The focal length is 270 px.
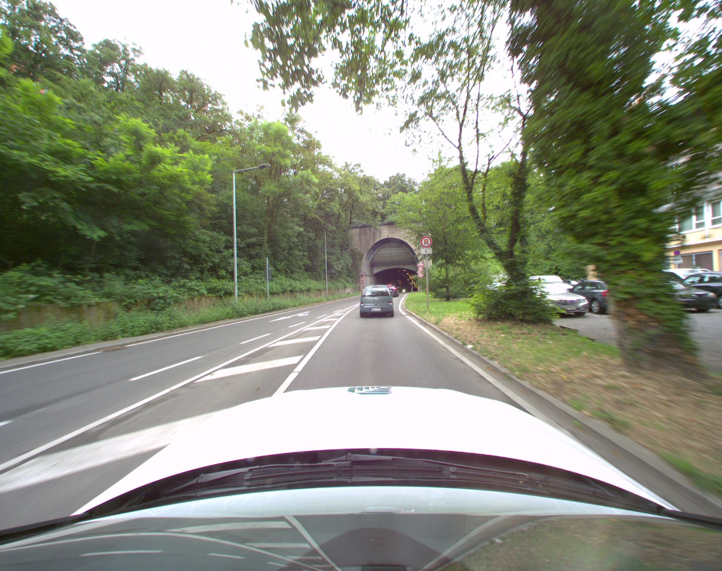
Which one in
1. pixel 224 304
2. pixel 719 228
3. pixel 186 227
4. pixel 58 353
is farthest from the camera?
pixel 719 228

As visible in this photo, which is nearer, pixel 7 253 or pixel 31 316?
pixel 31 316

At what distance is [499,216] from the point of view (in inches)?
322

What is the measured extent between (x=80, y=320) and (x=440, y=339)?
11.2m

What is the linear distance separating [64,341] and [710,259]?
3993 centimetres

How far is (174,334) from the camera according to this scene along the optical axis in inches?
380

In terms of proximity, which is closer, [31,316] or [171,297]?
[31,316]

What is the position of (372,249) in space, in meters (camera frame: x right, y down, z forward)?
(1.22, -6.61, 53.23)

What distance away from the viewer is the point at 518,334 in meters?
6.67

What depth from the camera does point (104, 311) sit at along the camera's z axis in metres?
9.23

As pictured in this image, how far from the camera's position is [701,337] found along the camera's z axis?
6489mm

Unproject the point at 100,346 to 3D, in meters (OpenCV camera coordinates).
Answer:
(-7.50, 1.75, 7.61)

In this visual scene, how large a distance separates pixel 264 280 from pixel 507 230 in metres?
16.7

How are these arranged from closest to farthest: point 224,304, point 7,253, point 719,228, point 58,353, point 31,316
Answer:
point 58,353, point 31,316, point 7,253, point 224,304, point 719,228

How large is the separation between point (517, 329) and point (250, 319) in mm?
11803

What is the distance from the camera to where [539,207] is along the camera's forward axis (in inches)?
150

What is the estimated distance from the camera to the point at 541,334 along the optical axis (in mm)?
6329

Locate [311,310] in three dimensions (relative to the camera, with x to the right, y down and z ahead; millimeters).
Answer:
(-3613, 1768, 18033)

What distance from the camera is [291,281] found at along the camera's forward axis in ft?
76.3

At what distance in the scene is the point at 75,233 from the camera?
10.8 m

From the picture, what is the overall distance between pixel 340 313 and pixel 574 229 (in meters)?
13.0

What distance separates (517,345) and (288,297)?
65.0 feet

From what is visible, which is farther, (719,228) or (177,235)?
(719,228)
